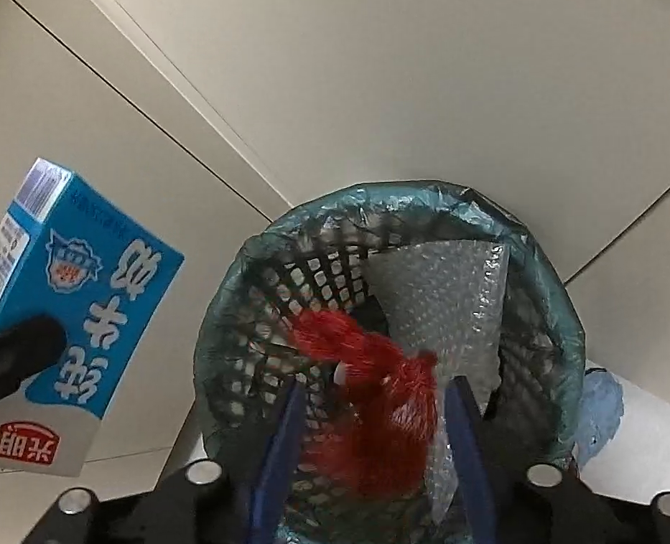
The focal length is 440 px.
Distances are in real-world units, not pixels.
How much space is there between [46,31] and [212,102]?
0.640 feet

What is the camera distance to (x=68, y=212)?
11.9cm

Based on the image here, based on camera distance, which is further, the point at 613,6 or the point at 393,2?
the point at 393,2

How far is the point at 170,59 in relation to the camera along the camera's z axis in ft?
1.160

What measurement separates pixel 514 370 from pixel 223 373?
0.727 ft

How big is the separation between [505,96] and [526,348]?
179 mm

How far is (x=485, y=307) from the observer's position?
28.7 centimetres

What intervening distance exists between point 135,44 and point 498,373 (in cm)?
43.7

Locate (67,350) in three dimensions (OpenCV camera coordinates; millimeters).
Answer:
(-96, 27, 136)

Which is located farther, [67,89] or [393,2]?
[67,89]

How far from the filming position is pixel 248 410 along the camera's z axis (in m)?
0.347

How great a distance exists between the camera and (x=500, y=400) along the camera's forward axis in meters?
0.326

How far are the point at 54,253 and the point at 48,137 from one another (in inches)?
11.47

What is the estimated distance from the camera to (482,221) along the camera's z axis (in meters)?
0.283

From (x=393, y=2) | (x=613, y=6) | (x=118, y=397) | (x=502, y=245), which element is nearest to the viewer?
(x=613, y=6)

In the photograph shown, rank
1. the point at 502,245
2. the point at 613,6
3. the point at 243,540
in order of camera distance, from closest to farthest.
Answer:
1. the point at 243,540
2. the point at 613,6
3. the point at 502,245

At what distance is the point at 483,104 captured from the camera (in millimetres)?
191

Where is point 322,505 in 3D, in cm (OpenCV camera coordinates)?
(-1.4, 18.6, 31.9)

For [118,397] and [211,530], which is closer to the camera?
[211,530]

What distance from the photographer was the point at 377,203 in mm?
318

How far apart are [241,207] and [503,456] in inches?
24.11

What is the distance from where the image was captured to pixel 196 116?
1.575 ft

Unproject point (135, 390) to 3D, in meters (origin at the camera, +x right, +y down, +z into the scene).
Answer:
(-0.312, 0.179, 0.619)
